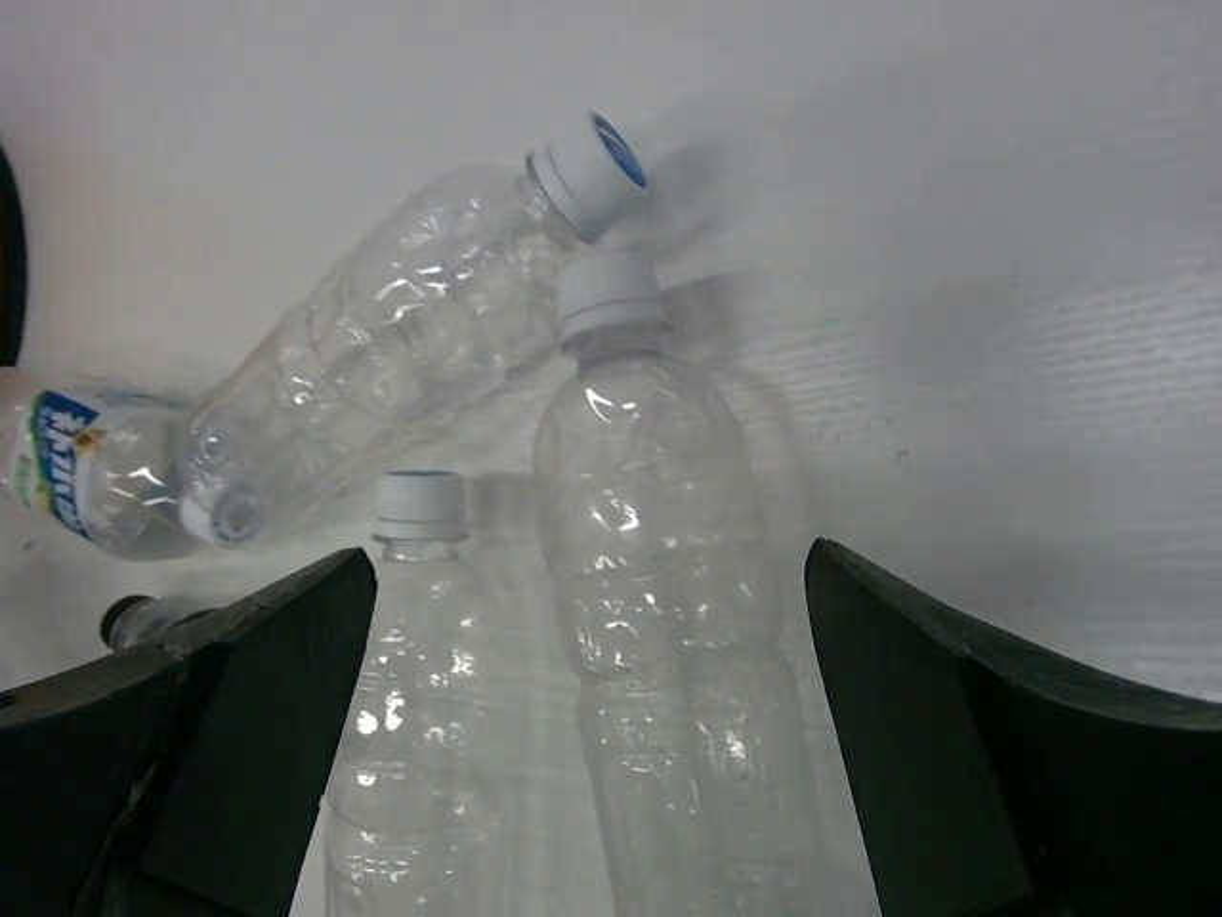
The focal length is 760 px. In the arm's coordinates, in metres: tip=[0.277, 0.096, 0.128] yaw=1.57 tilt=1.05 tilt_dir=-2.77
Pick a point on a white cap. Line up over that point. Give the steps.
White cap: pixel (592, 176)
Where the gripper would land: (764, 543)
Gap right in the picture ≈ -0.030 m
Gap up in the picture ≈ 0.104 m
Picture right, in the arm's axes = (cos(yaw), sin(yaw)) = (cos(1.57), sin(1.57)) = (0.001, 1.000)
Picture up, in the arm's axes = (-sin(yaw), cos(yaw)) = (-1.000, 0.001)
Move = gap right · picture right + gap up · picture up = -0.030 · (0.001, 1.000) + 0.104 · (-1.000, 0.001) = (-0.104, -0.030) m
Goal = tip + move = (0.277, 0.096) + (-0.104, -0.030) = (0.173, 0.066) m
Length of the move = √((-0.104)² + (-0.030)²) = 0.108 m
Lined up before the move (within 0.02 m)? 0.108 ≥ 0.02, so no
